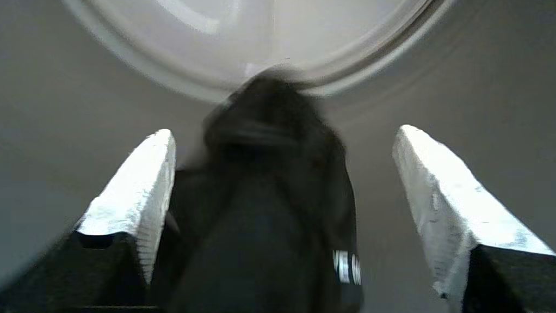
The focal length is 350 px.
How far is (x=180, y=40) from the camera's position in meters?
0.566

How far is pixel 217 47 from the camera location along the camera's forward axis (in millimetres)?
581

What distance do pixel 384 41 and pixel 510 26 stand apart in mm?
173

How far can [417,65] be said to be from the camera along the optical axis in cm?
58.2

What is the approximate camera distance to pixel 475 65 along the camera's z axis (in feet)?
1.788

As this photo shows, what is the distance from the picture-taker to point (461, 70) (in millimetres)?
554

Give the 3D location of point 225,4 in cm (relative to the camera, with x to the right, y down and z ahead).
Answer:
(-8.5, -24.5, 56.7)

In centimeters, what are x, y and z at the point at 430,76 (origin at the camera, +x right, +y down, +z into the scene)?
(24.0, -12.7, 57.4)

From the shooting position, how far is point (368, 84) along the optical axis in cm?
59.6

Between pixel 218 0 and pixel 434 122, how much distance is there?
0.392 m

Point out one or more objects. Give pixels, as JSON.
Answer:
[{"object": "black garment", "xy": [260, 216]}]

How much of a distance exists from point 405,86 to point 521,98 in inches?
6.09

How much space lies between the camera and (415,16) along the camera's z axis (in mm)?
576

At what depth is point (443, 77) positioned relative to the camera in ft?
1.856

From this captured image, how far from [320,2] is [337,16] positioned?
3.5 centimetres
